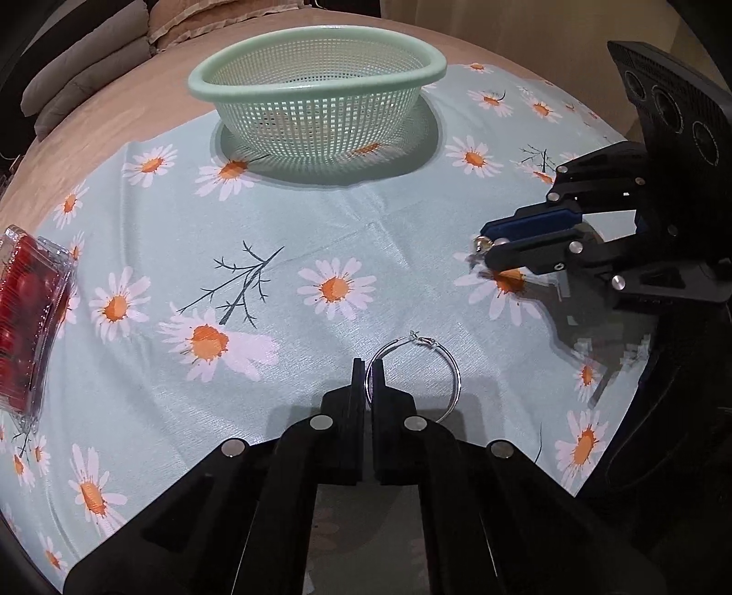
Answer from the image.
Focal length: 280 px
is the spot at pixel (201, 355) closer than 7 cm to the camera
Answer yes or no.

No.

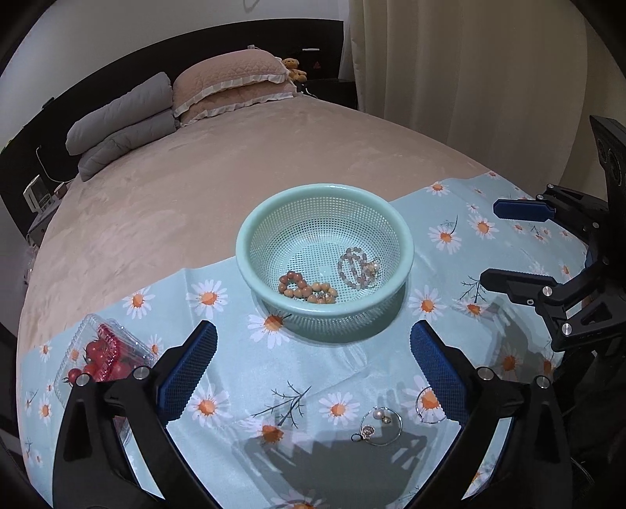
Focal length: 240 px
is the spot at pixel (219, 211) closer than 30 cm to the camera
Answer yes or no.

No.

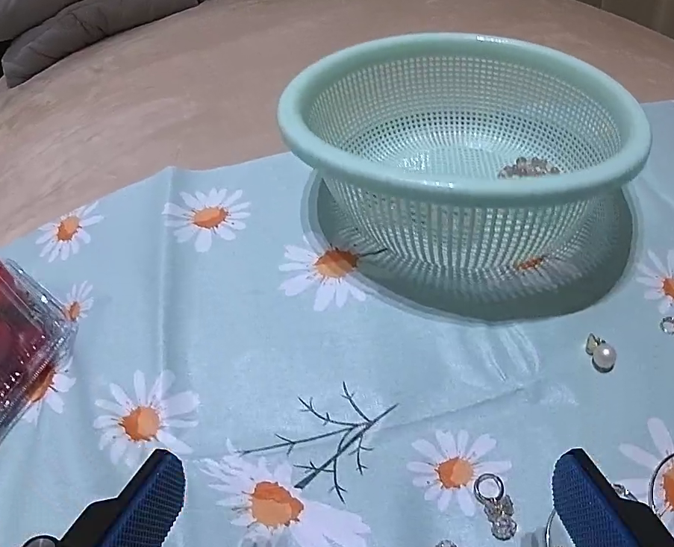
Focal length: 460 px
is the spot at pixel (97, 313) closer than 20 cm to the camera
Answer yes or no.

No.

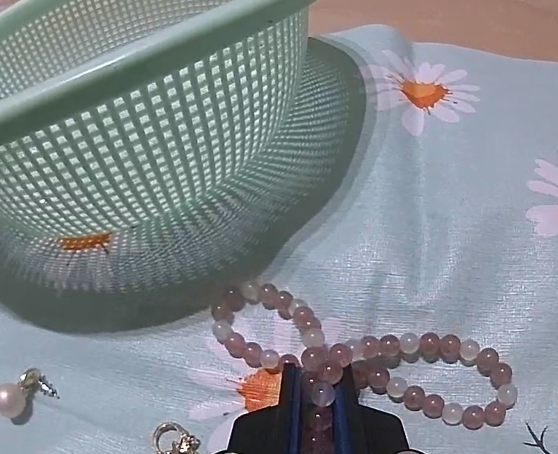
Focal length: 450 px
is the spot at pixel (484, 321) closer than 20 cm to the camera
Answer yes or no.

Yes.

